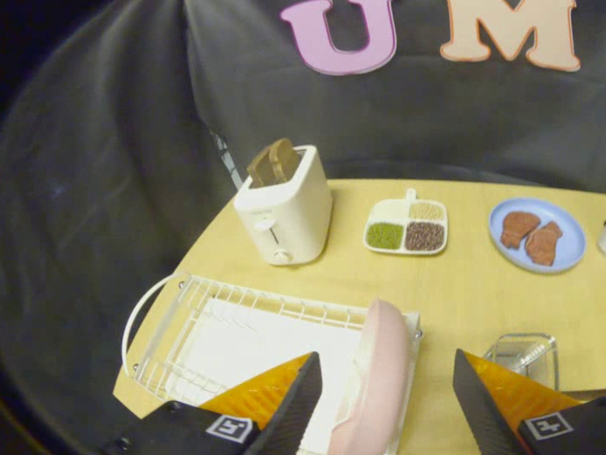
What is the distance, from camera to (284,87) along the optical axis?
2.350 ft

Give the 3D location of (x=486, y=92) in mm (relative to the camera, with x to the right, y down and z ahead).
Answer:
(398, -392, 495)

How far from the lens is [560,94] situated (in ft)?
1.24

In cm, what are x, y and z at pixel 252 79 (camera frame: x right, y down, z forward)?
(-18.9, -49.1, 71.4)

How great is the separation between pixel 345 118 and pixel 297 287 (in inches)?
21.12

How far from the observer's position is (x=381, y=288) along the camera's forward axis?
17.07 inches

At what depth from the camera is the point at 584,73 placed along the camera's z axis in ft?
0.96

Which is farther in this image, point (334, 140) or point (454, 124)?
point (334, 140)

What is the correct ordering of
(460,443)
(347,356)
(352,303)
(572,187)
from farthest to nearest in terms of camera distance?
1. (572,187)
2. (352,303)
3. (347,356)
4. (460,443)

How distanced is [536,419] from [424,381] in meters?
0.30

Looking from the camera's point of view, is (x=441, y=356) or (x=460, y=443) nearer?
(x=460, y=443)

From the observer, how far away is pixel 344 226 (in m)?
0.59

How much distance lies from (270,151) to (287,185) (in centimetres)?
10.1

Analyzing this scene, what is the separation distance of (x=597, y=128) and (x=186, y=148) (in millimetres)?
1173

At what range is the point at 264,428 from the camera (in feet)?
0.23

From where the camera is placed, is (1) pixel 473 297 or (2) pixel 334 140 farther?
(2) pixel 334 140

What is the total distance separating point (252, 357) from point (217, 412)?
1.157 feet

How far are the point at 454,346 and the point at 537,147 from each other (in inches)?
24.41

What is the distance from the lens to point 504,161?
0.59 meters

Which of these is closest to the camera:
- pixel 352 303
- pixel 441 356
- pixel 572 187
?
pixel 441 356

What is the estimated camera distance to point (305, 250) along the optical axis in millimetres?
510

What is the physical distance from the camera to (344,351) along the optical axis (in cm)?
35.6

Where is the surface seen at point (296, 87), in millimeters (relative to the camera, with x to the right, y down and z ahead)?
(-52, -446, 705)
